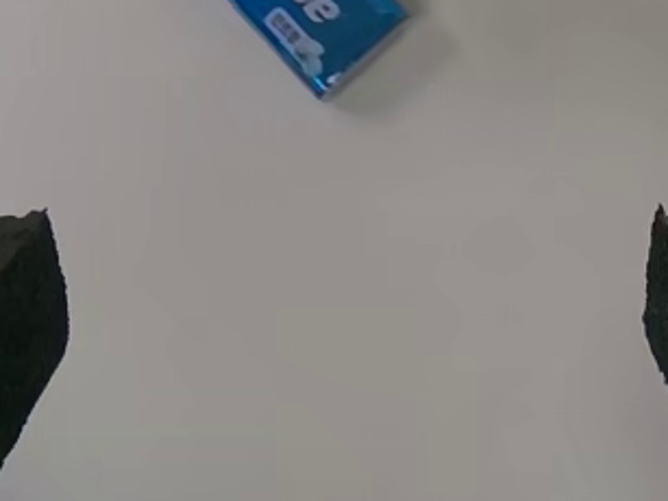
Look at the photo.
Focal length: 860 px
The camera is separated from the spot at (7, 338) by 104 mm.
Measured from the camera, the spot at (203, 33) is 272 mm away.
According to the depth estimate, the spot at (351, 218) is 278 mm from the camera.
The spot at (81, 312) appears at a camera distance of 288 mm.
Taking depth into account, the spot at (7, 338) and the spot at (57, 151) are 188 mm apart.
